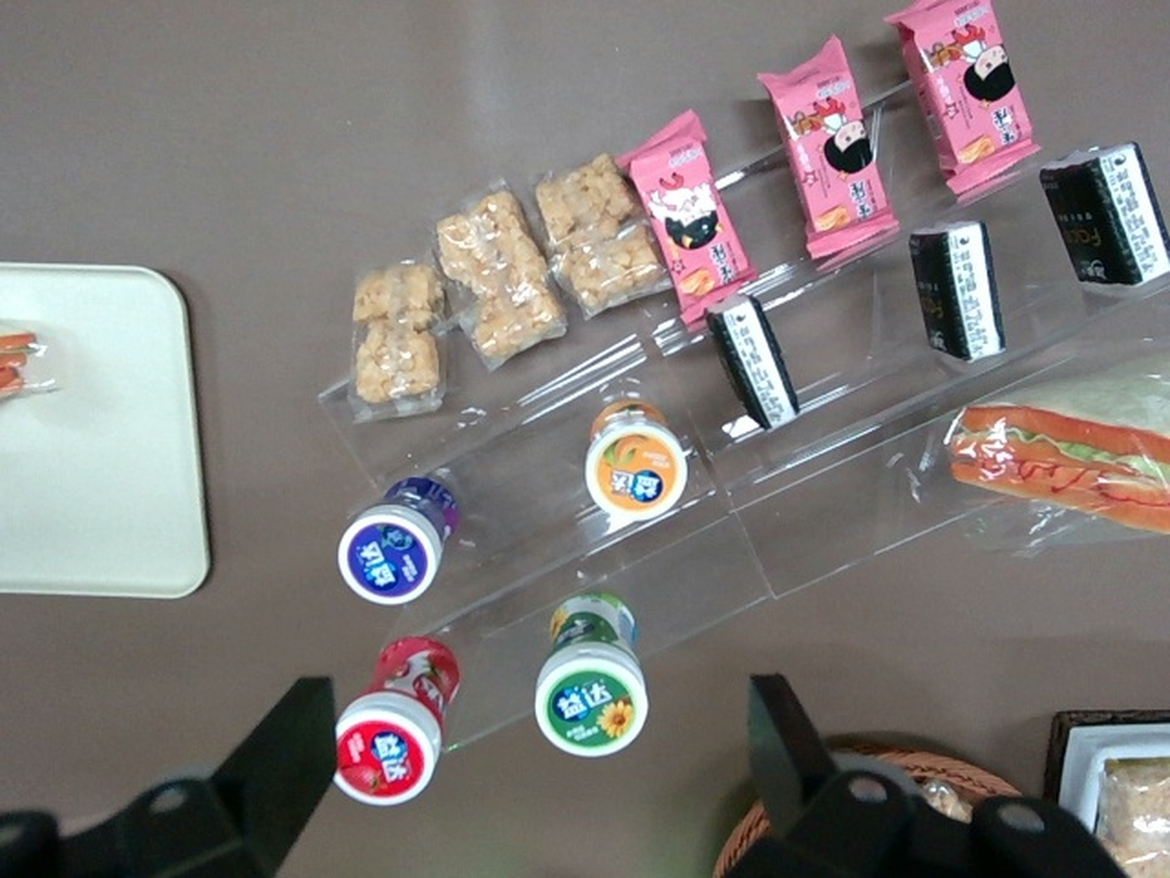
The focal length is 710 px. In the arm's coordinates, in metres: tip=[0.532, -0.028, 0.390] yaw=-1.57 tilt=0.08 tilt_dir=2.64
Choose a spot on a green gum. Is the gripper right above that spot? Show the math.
Green gum: pixel (595, 690)
Going straight down, the gripper lands at: (594, 453)
Error right in the picture ≈ 0.001 m
Error up in the picture ≈ -0.105 m
Picture right, in the arm's axes = (cos(yaw), sin(yaw)) = (cos(-1.57), sin(-1.57)) = (0.001, -1.000)
Picture up, in the arm's axes = (-sin(yaw), cos(yaw)) = (1.000, 0.001)
Move = error right × picture right + error up × picture up = 0.001 × (0.001, -1.000) + (-0.105) × (1.000, 0.001) = (-0.105, -0.001) m
New position = tip + move = (0.532, -0.028) + (-0.105, -0.001) = (0.427, -0.029) m
Distance to move = √((-0.105)² + (-0.001)²) = 0.105 m
Lined up (within 0.02 m)? 0.105 ≥ 0.02, so no
